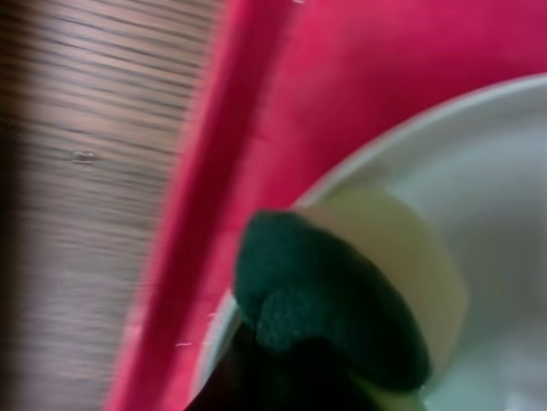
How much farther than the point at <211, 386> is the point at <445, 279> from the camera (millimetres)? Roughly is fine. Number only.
46
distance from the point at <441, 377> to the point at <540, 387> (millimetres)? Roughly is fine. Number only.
33
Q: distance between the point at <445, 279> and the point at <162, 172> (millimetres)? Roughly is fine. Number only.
87
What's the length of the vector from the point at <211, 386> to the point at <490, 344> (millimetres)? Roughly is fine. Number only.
95
